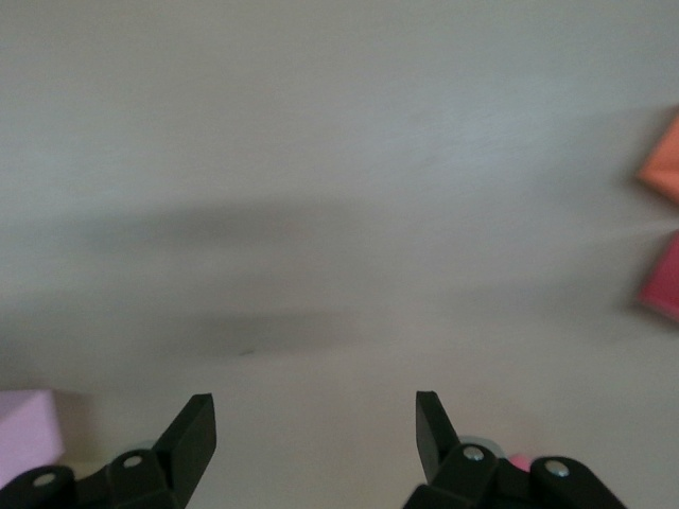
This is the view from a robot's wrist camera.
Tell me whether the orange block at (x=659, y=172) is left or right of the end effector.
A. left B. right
B
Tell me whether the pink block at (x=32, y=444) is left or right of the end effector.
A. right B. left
B
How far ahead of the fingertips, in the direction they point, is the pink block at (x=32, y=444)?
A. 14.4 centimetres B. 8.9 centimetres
A
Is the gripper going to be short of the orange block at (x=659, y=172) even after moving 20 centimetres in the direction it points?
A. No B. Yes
A
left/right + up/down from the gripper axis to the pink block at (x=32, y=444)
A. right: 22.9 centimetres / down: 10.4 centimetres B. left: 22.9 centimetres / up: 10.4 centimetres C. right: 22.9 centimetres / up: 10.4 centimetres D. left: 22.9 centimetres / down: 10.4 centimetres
D
